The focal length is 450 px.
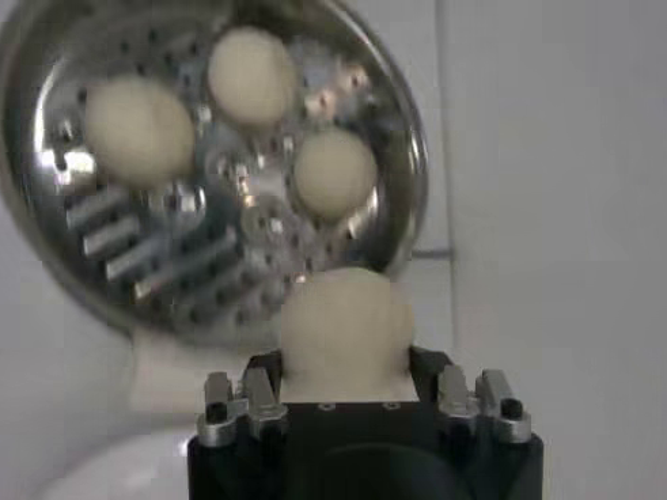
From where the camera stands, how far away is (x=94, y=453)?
16.04 inches

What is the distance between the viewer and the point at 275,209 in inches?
14.75

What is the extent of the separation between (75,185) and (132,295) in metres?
0.09

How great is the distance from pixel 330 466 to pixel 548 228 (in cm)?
47.3

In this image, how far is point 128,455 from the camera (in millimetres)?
397

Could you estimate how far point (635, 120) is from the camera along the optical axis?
455 mm

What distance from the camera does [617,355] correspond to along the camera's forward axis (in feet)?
1.40

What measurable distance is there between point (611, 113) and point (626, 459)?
0.34 metres

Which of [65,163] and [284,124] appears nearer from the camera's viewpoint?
[65,163]

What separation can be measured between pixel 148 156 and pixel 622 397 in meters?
0.46

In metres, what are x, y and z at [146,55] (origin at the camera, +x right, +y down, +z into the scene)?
(-0.152, -0.158, 0.362)

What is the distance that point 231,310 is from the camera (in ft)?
1.14

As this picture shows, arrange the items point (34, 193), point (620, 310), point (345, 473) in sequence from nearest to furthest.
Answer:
point (345, 473) < point (34, 193) < point (620, 310)

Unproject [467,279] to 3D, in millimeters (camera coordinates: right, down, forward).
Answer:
(184, 40, 615)

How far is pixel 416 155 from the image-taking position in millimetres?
360

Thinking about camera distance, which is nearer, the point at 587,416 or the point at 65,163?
the point at 65,163

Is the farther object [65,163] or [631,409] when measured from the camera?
[631,409]

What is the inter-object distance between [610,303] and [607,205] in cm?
10.3

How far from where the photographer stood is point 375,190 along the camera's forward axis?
1.271ft

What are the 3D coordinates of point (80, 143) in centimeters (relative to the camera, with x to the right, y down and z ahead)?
(-18.5, -7.8, 32.5)

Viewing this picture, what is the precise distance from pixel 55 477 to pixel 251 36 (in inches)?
16.49

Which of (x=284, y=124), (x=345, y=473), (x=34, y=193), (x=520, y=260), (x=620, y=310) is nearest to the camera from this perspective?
(x=345, y=473)

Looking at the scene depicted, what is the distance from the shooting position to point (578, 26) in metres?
0.53
